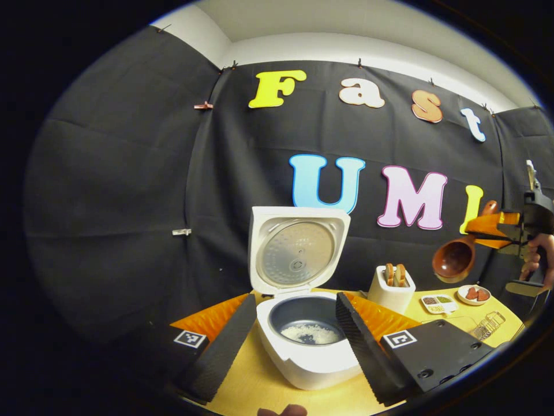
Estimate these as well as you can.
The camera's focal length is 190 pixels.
<question>Looking at this photo, is the point at (359, 266) or the little white rice seen at (309, 334) farther from where the picture was taken?</question>
<answer>the point at (359, 266)</answer>
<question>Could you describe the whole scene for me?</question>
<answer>An open white rice cooker sits on a yellow table between the two jaws of a gripper, with a toaster holding bread and some small dishes of food beside it. On the right, a second gripper holds a wooden ladle or spoon. Behind everything, large colorful letters are attached to a black cloth clipped up along the wall.</answer>
<question>What's the depth to the point at (433, 207)? In mm, please. No need to be exact. Say it as you would aloud.</question>
<answer>six hundred thirty-three millimetres</answer>
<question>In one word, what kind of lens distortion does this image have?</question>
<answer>Fisheye</answer>
<question>Checking: how far is the point at (240, 251) from my camera right now? In mm, please. No need to be exact. Say it as you would aloud.</question>
<answer>eight hundred eighty-two millimetres</answer>
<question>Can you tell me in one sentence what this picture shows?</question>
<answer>A gripper camera looks down at an open white rice cooker on a yellow table, with colorful letters hanging on a black cloth behind it.</answer>
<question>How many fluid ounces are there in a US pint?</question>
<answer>16 fluid ounces</answer>
